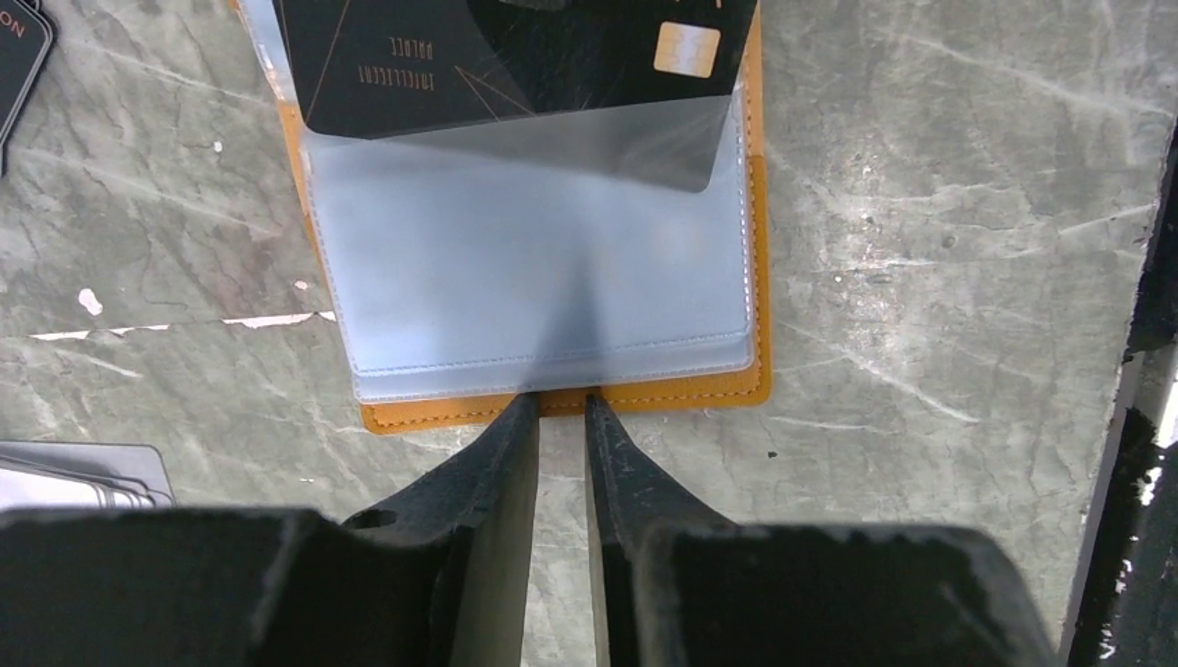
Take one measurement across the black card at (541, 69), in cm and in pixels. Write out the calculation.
Real size ≈ 8.7 cm
Edges: (292, 69), (738, 69)
Apparent size = 738 - 292 = 446 px
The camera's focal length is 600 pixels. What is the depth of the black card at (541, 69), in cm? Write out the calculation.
Distance = focal length × real size / apparent size = 600 × 8.7 / 446 = 11.7 cm
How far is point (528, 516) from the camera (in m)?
0.117
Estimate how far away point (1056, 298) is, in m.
0.133
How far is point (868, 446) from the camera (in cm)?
15.1
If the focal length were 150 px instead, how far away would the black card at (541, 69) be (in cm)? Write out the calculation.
Distance = focal length × real size / apparent size = 150 × 8.7 / 446 = 2.9 cm
